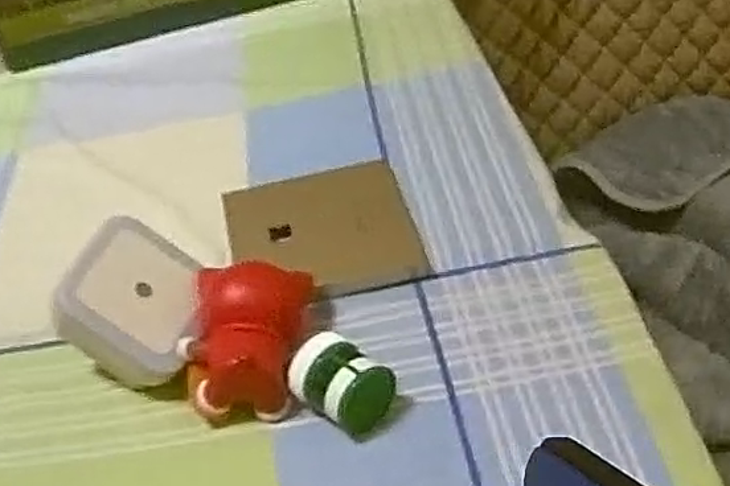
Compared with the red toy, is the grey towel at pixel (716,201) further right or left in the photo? right
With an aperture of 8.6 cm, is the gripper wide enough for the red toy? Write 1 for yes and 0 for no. 1
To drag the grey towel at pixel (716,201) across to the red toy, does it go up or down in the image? down
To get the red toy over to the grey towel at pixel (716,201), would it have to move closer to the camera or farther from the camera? farther
